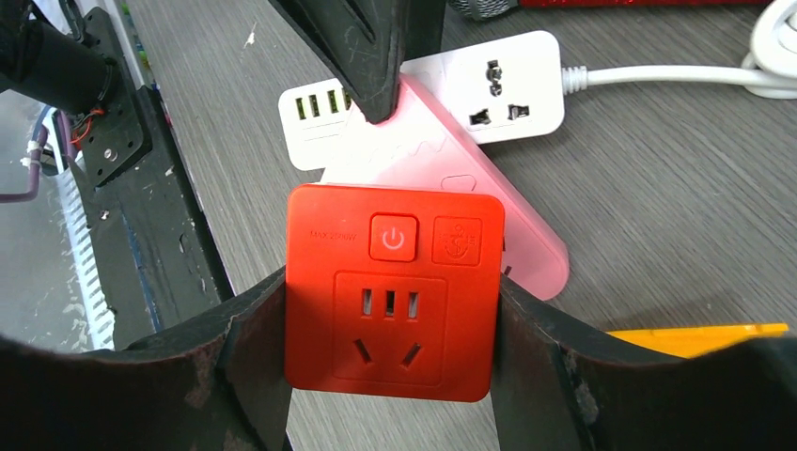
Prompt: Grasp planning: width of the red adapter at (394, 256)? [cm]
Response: 5.8 cm

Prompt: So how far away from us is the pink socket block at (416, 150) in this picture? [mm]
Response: 191 mm

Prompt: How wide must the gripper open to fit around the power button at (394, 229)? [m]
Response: 0.012 m

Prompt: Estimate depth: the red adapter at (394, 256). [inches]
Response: 4.3 in

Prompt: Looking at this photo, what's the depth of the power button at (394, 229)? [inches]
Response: 4.3 in

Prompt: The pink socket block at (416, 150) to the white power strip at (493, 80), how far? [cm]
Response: 5.6 cm

